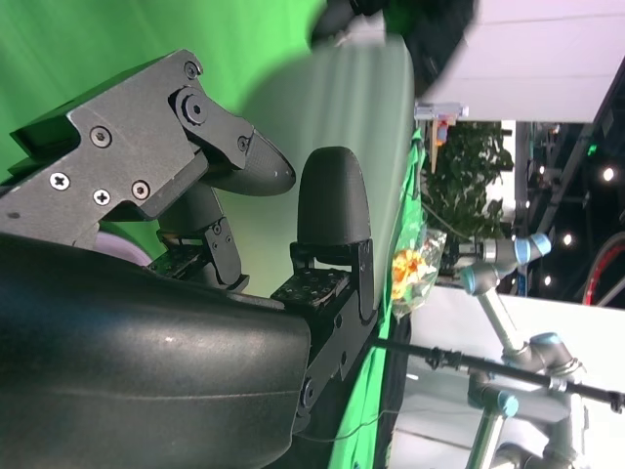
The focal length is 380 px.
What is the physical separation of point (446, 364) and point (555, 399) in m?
0.958

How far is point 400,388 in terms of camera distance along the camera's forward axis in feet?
4.280

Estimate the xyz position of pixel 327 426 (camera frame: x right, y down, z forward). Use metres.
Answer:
(0.021, 0.430, 0.842)

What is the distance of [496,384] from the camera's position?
1404 mm

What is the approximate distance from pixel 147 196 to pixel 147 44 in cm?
27.5

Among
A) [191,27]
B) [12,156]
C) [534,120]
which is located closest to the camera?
[12,156]

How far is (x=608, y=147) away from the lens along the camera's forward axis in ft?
15.566

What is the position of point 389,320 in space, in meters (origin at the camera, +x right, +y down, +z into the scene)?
(0.212, 0.261, 1.134)

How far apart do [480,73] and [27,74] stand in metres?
2.751

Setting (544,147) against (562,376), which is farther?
(544,147)

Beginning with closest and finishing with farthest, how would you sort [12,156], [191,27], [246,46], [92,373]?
[92,373] → [12,156] → [191,27] → [246,46]

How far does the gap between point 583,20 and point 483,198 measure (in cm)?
252.4

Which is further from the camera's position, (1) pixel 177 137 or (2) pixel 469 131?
(2) pixel 469 131

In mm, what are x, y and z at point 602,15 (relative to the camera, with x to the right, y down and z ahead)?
(1504, -1158, 1992)

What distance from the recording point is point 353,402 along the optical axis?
2.850 feet

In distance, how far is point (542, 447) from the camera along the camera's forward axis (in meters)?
1.489

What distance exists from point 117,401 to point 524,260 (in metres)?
1.298

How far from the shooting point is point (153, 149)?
10.1 cm

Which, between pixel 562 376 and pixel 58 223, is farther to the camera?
pixel 562 376

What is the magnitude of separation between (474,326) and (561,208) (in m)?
4.351

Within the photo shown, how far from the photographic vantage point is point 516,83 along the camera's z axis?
246.5 centimetres

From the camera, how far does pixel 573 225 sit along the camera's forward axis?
5.172 meters

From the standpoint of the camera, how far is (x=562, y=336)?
1791mm
